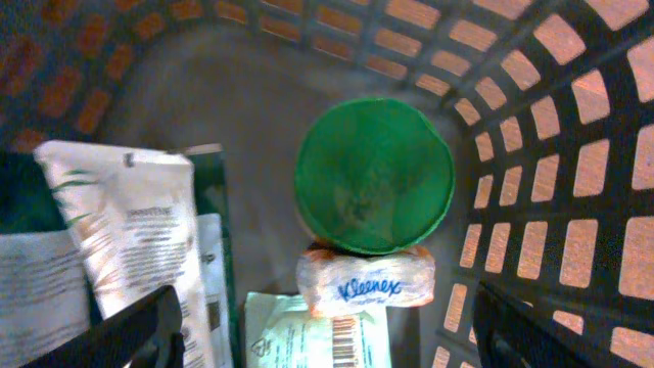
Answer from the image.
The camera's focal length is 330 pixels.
Which way, left or right in the camera view, would the white pouch seen at (134,225) need to slide to close the horizontal gap with the barcoded packet seen at (306,335)? Answer in JSON.
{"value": "right"}

If a spotlight sweeping sideways lit the round green lid seen at (373,175) first and then the white pouch seen at (134,225), which way was it moving, right or left? Answer in JSON.
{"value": "left"}

